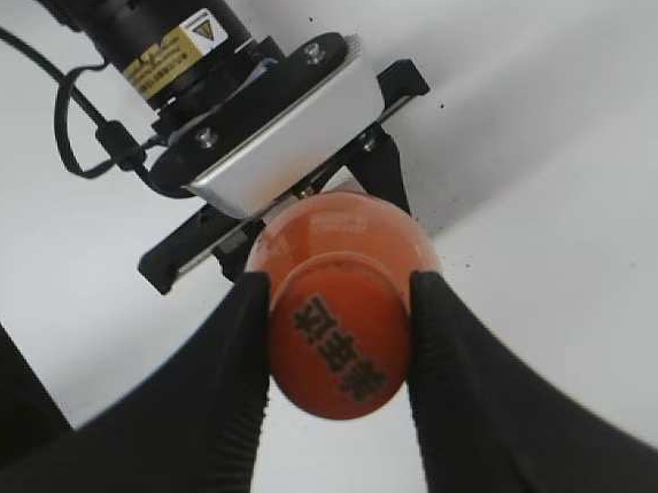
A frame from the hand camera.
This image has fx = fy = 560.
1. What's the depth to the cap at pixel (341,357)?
~10.4 cm
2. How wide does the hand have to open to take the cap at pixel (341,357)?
~2.6 cm
